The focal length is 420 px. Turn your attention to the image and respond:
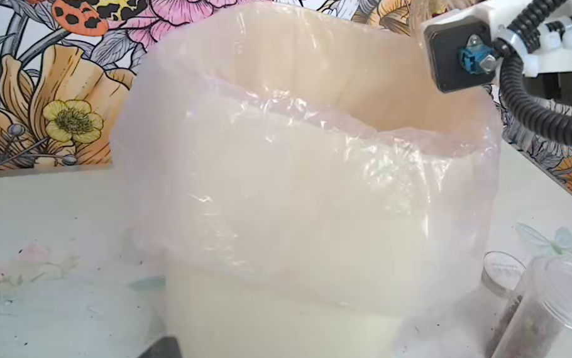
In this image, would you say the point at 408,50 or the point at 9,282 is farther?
the point at 9,282

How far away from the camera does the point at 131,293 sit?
1.537 ft

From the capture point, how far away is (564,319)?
27.0cm

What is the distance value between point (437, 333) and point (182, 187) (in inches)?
13.17

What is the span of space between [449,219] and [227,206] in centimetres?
12.0

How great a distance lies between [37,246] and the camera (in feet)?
1.65

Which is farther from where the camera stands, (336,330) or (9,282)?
(9,282)

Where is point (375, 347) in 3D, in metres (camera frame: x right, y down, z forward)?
(0.066, 0.112, 0.312)

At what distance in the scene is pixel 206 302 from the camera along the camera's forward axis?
0.32 metres

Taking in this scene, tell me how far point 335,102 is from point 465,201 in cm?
21.6

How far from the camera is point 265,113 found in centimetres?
22.2

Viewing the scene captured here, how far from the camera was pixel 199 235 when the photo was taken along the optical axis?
257mm

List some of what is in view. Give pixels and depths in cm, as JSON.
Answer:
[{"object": "bin", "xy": [304, 175], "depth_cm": 22.6}]

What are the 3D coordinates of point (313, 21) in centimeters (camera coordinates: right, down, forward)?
(2.7, -13.9, 39.1)

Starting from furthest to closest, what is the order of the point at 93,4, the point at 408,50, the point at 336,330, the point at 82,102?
1. the point at 82,102
2. the point at 93,4
3. the point at 408,50
4. the point at 336,330

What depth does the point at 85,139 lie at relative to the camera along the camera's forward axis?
0.62 m

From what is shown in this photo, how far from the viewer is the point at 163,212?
10.42 inches

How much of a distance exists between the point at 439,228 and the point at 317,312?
0.348 ft
